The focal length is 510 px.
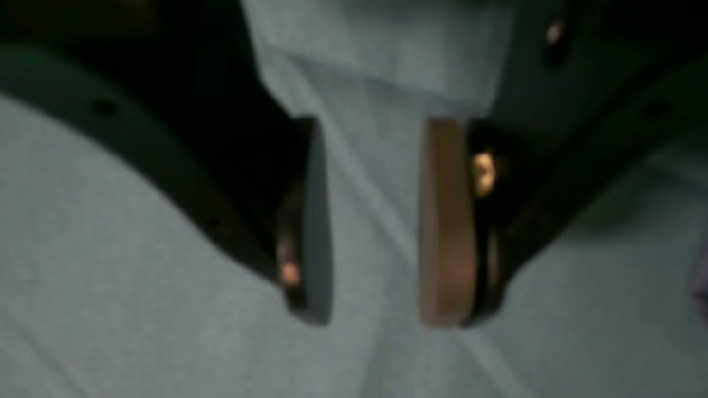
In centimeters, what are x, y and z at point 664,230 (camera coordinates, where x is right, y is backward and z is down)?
(13.7, -21.9, 1.4)

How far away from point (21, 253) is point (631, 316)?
0.240m

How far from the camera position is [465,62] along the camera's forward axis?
20.0 cm

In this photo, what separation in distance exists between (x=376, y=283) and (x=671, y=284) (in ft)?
0.447

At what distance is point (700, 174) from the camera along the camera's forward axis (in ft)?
0.727

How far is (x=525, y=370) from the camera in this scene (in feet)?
0.688

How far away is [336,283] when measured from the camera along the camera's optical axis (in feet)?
0.636

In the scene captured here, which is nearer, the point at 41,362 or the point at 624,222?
the point at 41,362

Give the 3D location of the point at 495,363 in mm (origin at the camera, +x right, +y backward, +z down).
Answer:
(60, -207, 70)

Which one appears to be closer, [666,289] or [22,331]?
[22,331]

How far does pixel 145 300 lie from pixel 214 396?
1.72 inches

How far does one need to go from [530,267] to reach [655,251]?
0.198 ft

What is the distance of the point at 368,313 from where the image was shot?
0.196 m

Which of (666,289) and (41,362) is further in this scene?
(666,289)

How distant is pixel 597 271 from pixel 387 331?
96mm

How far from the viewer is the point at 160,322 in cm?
18.3

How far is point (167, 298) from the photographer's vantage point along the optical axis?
0.601 feet

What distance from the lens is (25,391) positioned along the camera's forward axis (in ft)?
0.576

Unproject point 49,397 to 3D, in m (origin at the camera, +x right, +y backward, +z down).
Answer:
(-0.105, -0.177, 0.069)

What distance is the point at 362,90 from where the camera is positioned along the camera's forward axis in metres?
0.193

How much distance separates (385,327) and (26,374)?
12.7cm
